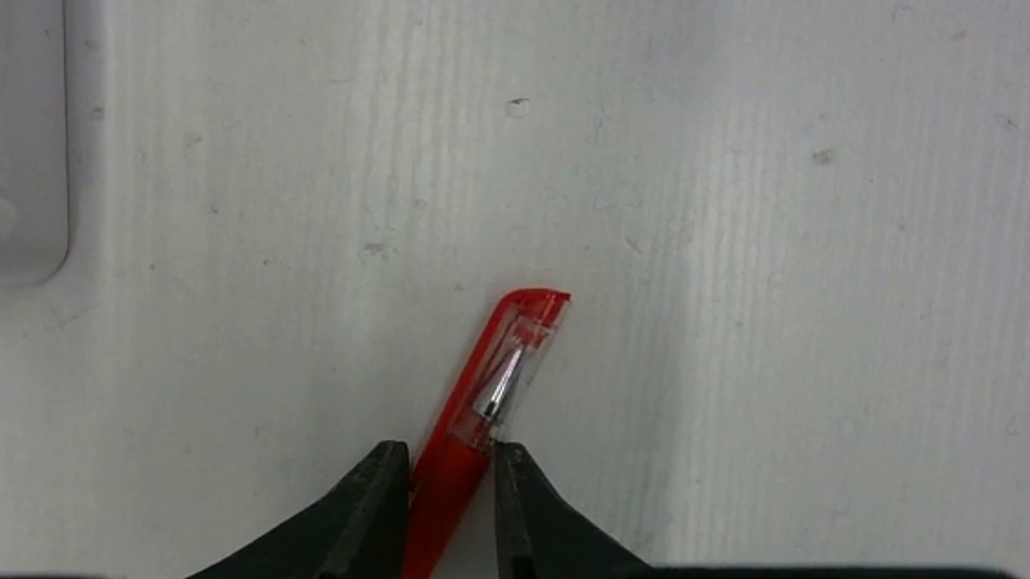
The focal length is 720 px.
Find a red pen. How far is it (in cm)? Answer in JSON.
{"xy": [501, 366], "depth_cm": 14.4}
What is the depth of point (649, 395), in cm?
14.9
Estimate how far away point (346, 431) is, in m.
0.149
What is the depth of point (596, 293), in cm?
14.6
